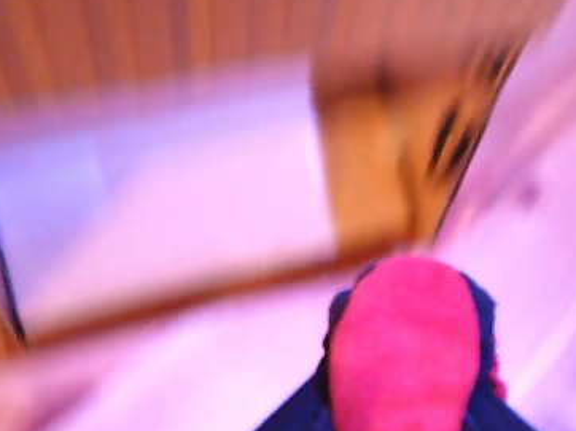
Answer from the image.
distance camera the surface at (538, 220)
Answer:
275 mm
Is the surface at (393, 406) farther from the camera than the surface at (322, 293), or is it the other way around?
Answer:
the surface at (322, 293)
Could you check if the surface at (506, 21) is closer to the camera than 80 mm? (yes/no)
Answer:
no
Find out if the surface at (452, 213) is farther than 100 mm from the camera
(yes/no)
Answer:
yes
The surface at (77, 78) and the surface at (492, 213): which one is nearer to the camera?
Answer:
the surface at (77, 78)
